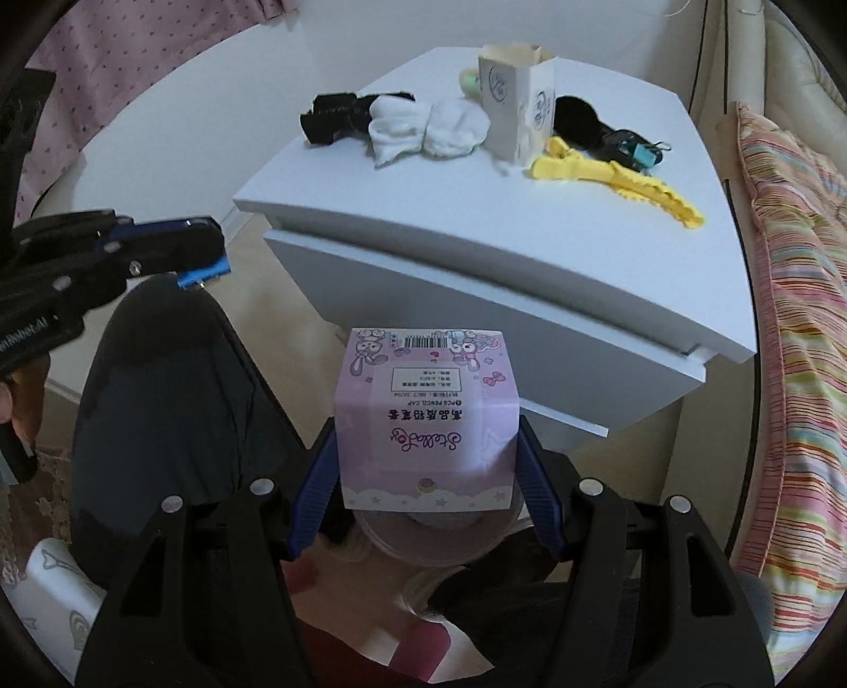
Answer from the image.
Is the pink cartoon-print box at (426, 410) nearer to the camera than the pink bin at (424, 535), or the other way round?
That's the pink cartoon-print box.

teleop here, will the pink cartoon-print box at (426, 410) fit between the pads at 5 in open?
yes

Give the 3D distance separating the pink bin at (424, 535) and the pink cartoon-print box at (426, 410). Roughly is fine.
43 cm or so.

